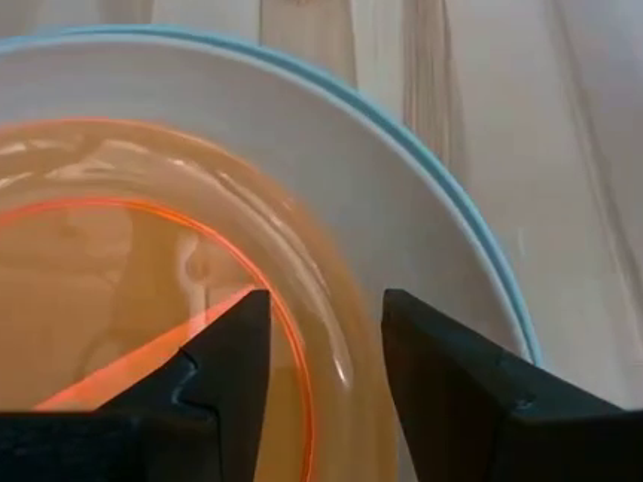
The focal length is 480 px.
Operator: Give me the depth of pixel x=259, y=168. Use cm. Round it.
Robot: 14 cm.
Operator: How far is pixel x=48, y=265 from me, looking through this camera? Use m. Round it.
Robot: 0.14 m.
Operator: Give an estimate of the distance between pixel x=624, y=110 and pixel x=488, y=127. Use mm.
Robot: 61 mm.
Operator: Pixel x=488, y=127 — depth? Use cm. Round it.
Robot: 20 cm.
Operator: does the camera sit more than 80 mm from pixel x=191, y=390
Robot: No.
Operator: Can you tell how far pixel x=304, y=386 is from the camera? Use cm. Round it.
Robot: 14 cm.
